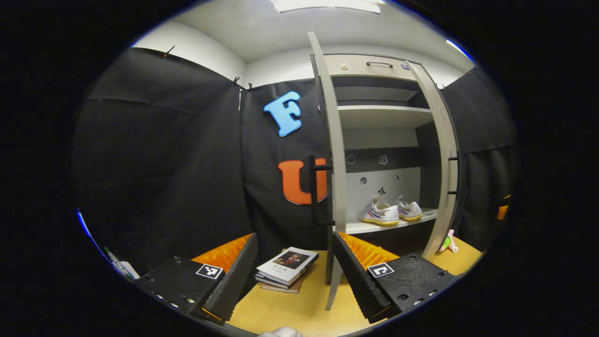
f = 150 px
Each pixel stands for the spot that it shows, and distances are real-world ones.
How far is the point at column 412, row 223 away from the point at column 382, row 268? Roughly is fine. Around 0.46 meters, point to point.
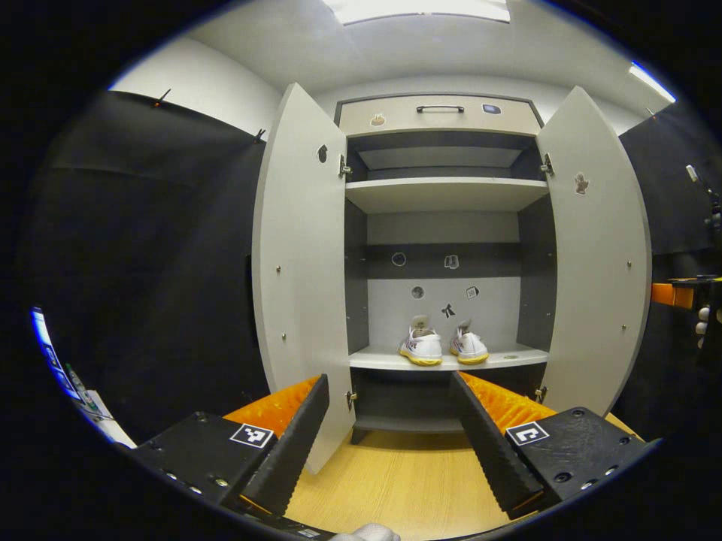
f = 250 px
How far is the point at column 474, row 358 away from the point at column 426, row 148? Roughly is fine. Around 0.58 meters, point to point.
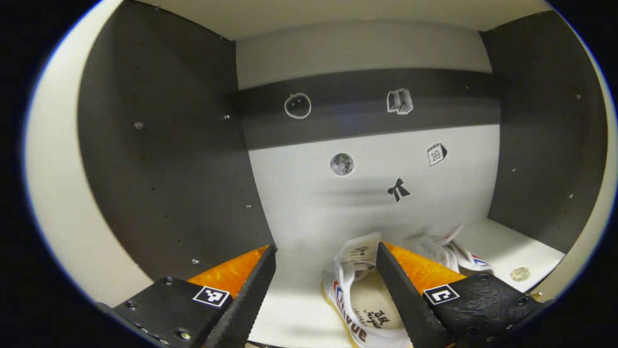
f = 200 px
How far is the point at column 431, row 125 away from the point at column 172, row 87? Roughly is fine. Around 0.36 meters, point to point.
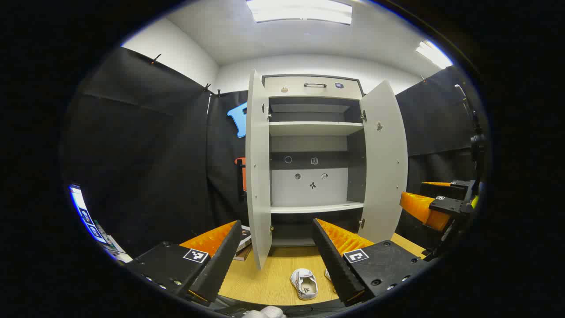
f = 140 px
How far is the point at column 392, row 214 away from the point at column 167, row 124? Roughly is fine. Around 1.24 meters, point to point.
